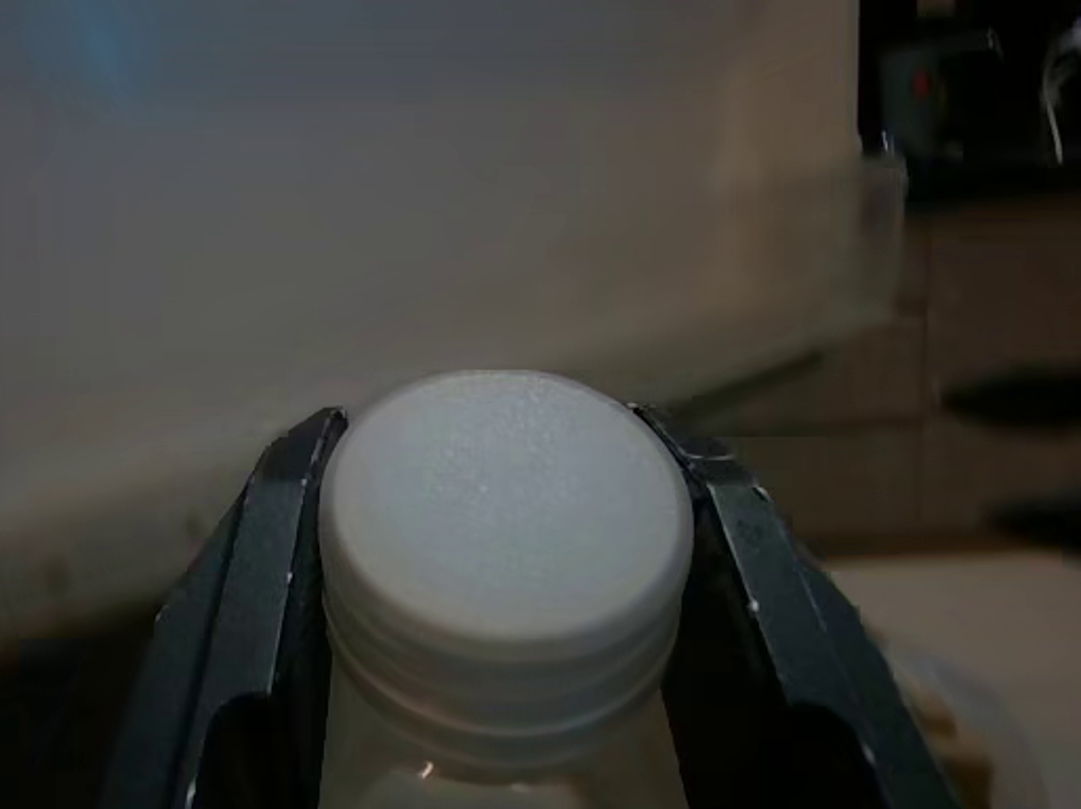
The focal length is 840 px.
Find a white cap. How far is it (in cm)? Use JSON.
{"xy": [505, 507], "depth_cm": 7.7}
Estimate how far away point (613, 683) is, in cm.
7.3
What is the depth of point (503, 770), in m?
0.075
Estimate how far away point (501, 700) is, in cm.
7.1
